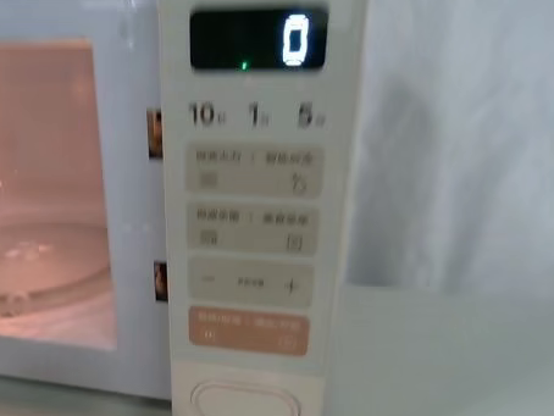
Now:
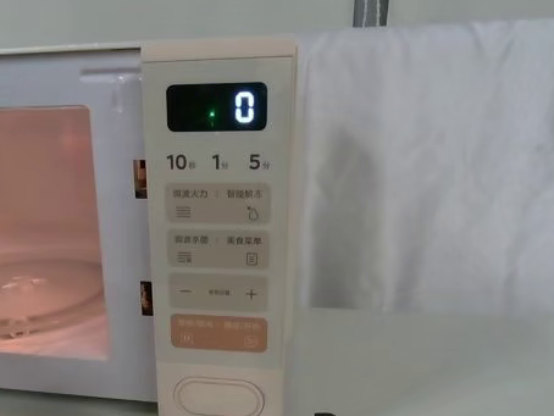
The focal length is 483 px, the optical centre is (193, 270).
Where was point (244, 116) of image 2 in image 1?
[294, 53]
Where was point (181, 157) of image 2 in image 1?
[207, 108]
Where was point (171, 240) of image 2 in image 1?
[192, 215]
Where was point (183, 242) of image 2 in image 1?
[207, 217]
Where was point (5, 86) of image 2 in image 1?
out of view
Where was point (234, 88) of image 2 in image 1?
[282, 12]
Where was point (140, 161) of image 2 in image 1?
[156, 112]
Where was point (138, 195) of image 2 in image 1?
[152, 156]
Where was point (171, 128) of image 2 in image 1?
[195, 69]
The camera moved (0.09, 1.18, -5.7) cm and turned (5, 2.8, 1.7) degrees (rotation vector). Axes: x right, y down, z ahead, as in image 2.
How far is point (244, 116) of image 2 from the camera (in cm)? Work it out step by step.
Same point in image 1: (294, 53)
Lens distortion: small
Without the rotation = (294, 53) rotated by (-5, -2.8, -1.7) degrees = (261, 101)
Parallax in x = 261 - 244 = 17 px
Pixels from centre = 261 - 193 = 68 px
Depth = (focal length · move right - pixels from centre · move ahead) / parallax = (483 · 0.09 - 68 · (-5.7)) / 17 = (43.47 - (-387.6)) / 17 = 431.07 / 17 = 25.4 cm
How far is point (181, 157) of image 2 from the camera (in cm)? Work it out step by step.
Same point in image 1: (207, 108)
Lens distortion: small
Without the rotation = (207, 108) rotated by (-5, -2.8, -1.7) degrees = (179, 154)
Parallax in y = 154 - 157 = -3 px, too small to triangulate
Estimated depth ≈ 26.2 cm
